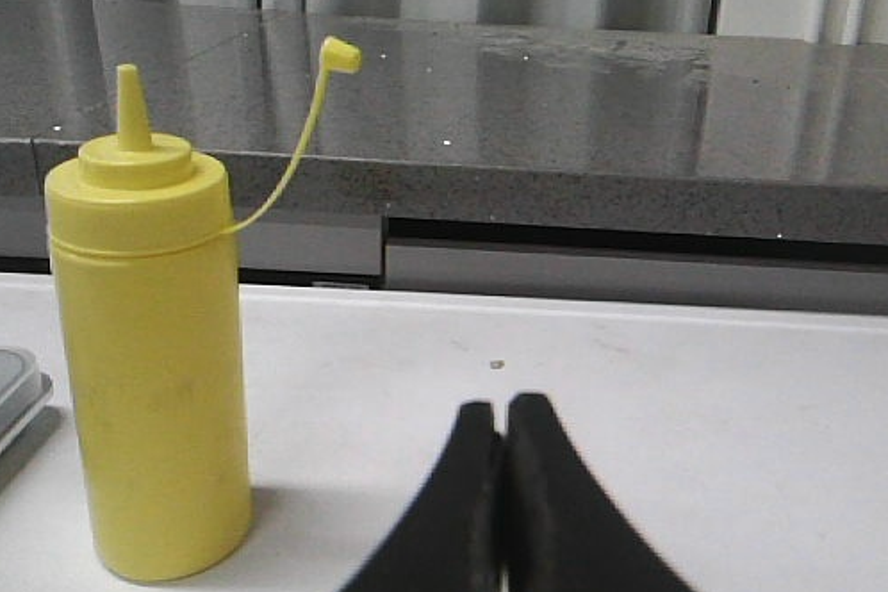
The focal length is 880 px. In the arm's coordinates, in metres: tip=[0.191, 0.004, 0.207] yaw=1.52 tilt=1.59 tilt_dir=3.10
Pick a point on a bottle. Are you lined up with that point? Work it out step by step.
Bottle: at (141, 236)
Where the gripper would land if lowered vertically: below the picture
Gap right in the picture ~ -0.124 m
Gap up in the picture ~ 0.177 m
Picture right, in the arm's axes = (cos(yaw), sin(yaw)) = (cos(1.52), sin(1.52)) = (0.051, 0.999)
Picture up, in the arm's axes = (-sin(yaw), cos(yaw)) = (-0.999, 0.051)
Move = gap right * picture right + gap up * picture up = -0.124 * (0.051, 0.999) + 0.177 * (-0.999, 0.051) = (-0.183, -0.115) m
Goal = tip + move = (0.191, 0.004) + (-0.183, -0.115) = (0.008, -0.111) m
Distance to move = sqrt((-0.183)**2 + (-0.115)**2) = 0.216 m
Lined up (within 0.02 m)? 0.216 >= 0.02, so no
